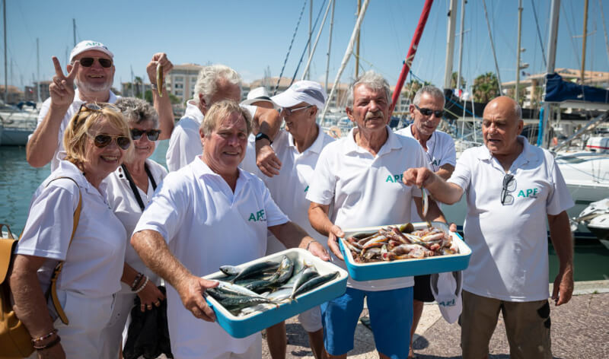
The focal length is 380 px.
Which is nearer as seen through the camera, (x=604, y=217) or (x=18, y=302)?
(x=18, y=302)

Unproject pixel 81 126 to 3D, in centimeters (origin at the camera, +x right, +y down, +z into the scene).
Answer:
(-137, -33, 233)

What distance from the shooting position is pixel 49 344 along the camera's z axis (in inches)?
81.2

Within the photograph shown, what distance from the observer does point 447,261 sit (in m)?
2.31

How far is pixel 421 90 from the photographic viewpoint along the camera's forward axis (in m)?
4.76

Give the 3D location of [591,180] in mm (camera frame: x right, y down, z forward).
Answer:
(7304, 29, 9617)

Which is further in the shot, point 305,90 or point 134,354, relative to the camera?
point 305,90

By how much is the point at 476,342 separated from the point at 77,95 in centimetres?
413

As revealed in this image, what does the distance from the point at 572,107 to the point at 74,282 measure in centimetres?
1116

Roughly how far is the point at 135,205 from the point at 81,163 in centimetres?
50

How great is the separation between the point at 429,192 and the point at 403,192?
0.19m

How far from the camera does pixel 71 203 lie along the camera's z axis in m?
2.10

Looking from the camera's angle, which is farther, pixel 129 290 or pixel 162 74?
pixel 162 74

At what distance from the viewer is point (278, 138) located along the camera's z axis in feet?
12.2

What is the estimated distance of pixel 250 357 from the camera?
246 cm

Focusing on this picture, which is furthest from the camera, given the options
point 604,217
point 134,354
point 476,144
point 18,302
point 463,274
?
point 476,144

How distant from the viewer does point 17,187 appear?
2323 cm

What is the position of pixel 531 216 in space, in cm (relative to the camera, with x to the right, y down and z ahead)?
(176, 29, 294)

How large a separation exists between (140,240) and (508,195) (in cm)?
268

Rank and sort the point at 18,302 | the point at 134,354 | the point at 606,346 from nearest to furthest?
the point at 18,302 < the point at 134,354 < the point at 606,346

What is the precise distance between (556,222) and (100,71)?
4128mm

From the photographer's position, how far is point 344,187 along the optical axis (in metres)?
2.93

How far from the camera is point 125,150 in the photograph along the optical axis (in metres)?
2.46
